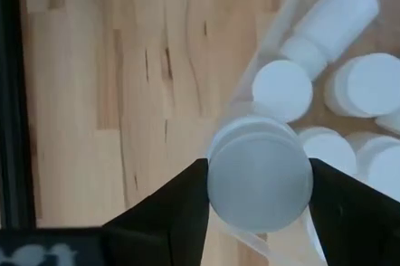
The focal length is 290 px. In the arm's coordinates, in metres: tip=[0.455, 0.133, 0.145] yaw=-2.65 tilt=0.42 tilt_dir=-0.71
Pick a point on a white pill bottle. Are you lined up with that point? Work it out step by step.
White pill bottle: pixel (259, 182)
Going straight down, the gripper lands at: (261, 173)
Gap right in the picture ≈ 0.000 m
Gap up in the picture ≈ -0.001 m
Picture right, in the arm's axes = (cos(yaw), sin(yaw)) = (cos(-2.65), sin(-2.65)) = (-0.882, -0.472)
Picture up, in the arm's axes = (-sin(yaw), cos(yaw)) = (0.472, -0.882)
Move = gap right × picture right + gap up × picture up = 0.000 × (-0.882, -0.472) + (-0.001) × (0.472, -0.882) = (0.000, 0.001) m
Goal = tip + move = (0.455, 0.133) + (0.000, 0.001) = (0.455, 0.134) m
Length of the move = √(0.000² + 0.001²) = 0.001 m
Lined up (within 0.02 m)? 0.001 < 0.02, so yes
